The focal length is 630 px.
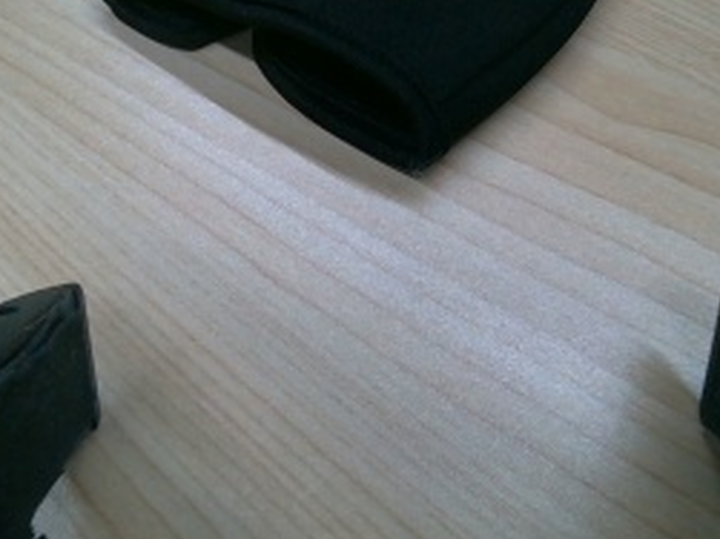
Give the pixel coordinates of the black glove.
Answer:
(380,1)

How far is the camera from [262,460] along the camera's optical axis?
9.2 cm

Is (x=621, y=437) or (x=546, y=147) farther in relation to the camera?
(x=546, y=147)

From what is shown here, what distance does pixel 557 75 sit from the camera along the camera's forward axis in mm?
127

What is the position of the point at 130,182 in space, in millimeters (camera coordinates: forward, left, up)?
(113, 42, 16)

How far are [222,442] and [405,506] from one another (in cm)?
2.9

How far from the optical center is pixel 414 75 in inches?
4.08

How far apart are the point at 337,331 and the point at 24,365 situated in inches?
1.94

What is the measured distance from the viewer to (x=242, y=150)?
0.384ft

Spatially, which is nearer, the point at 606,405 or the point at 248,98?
the point at 606,405

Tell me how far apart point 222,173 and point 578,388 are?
7.2 centimetres

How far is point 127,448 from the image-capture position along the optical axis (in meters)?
0.093

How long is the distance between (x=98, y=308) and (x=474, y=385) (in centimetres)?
6.2

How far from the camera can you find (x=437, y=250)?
0.109 metres

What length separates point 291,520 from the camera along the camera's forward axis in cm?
8.9

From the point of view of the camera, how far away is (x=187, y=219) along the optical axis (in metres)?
0.110

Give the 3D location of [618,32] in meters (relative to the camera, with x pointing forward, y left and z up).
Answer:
(0.133, -0.055, 0.051)
